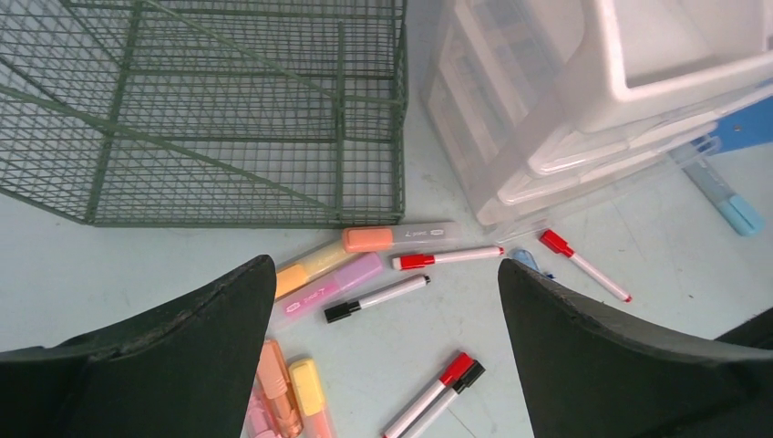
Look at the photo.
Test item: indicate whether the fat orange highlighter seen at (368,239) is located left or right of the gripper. Compared with the jaws, the fat orange highlighter seen at (368,239) is off to the left.
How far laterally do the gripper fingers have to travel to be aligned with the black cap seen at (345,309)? The lateral move that lines the hand up with the black cap seen at (345,309) is 3.8 centimeters to the left.
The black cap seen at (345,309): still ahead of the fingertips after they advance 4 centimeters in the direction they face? Yes.
